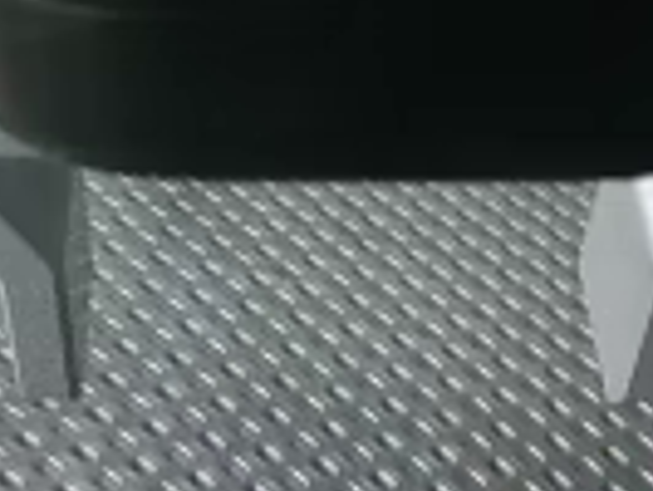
camera-to-spot at pixel <144, 400> distance (cm): 52.2
straight-line distance the spot at pixel <625, 463> to the spot at pixel <483, 444> (cm): 5.1
the spot at pixel <179, 228> depth from viewpoint (cm): 61.4
3D dist the spot at pixel <282, 301> to the spot at pixel <179, 228> (cm): 6.1
